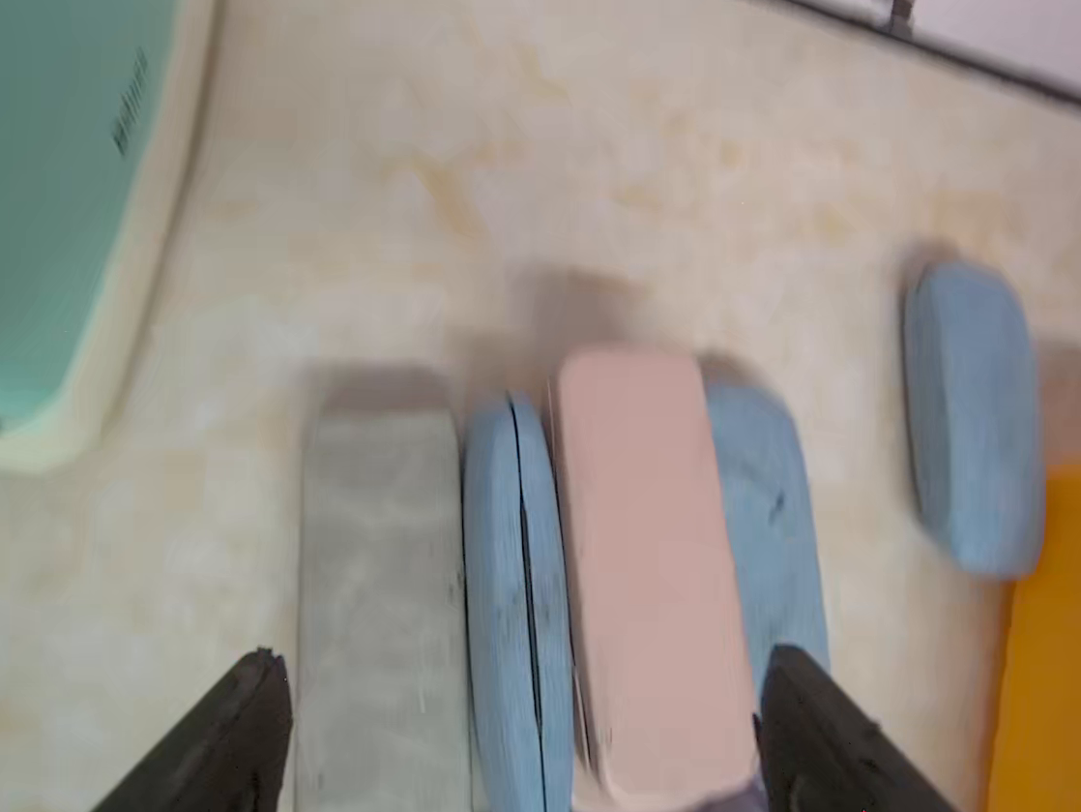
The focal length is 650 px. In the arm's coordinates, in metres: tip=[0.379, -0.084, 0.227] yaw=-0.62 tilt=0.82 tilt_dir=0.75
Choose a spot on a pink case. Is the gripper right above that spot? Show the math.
Pink case: pixel (656, 612)
Going straight down, the gripper lands at: (420, 618)
Gap right in the picture ≈ 0.087 m
Gap up in the picture ≈ 0.002 m
Picture right, in the arm's axes = (cos(yaw), sin(yaw)) = (cos(-0.62), sin(-0.62)) = (0.814, -0.581)
Picture up, in the arm's axes = (-sin(yaw), cos(yaw)) = (0.581, 0.814)
Move = gap right × picture right + gap up × picture up = 0.087 × (0.814, -0.581) + 0.002 × (0.581, 0.814) = (0.072, -0.049) m
Target = tip + move = (0.379, -0.084) + (0.072, -0.049) = (0.451, -0.133) m
Distance to move = √(0.072² + (-0.049)²) = 0.087 m
Lined up (within 0.02 m)? 0.087 ≥ 0.02, so no
